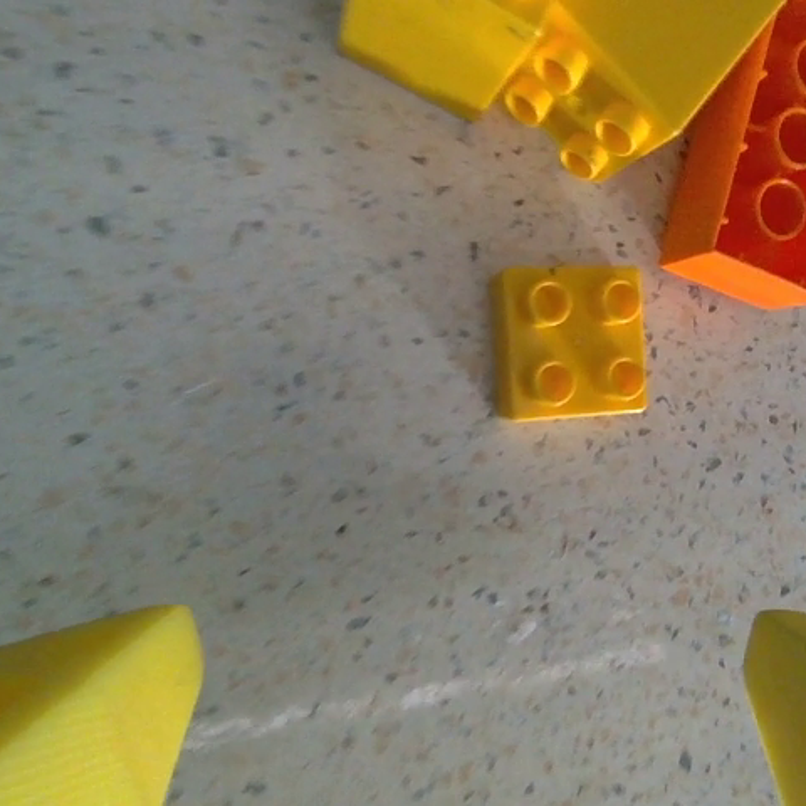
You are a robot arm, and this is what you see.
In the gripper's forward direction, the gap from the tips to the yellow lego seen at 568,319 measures 2.4 inches.
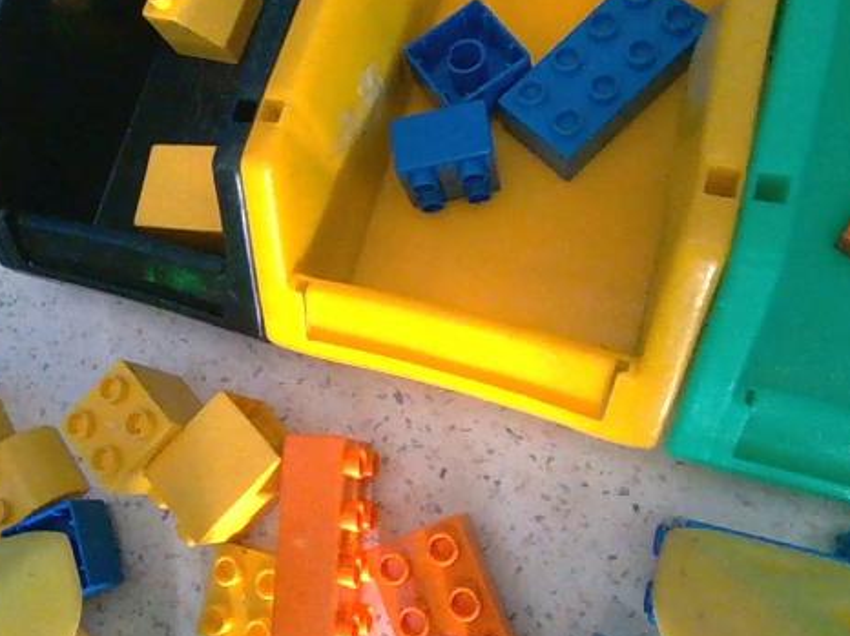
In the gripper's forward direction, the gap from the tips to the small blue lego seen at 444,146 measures 6.1 inches.
